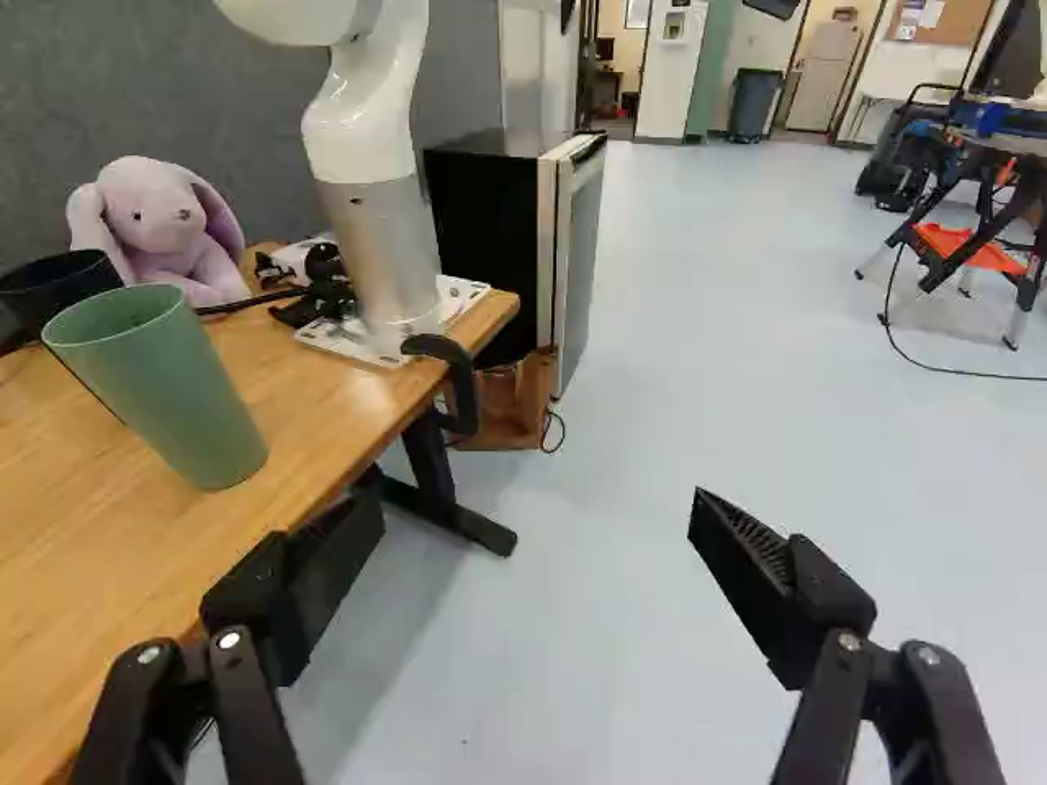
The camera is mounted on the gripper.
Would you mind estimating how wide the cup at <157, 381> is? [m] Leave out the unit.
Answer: 0.088
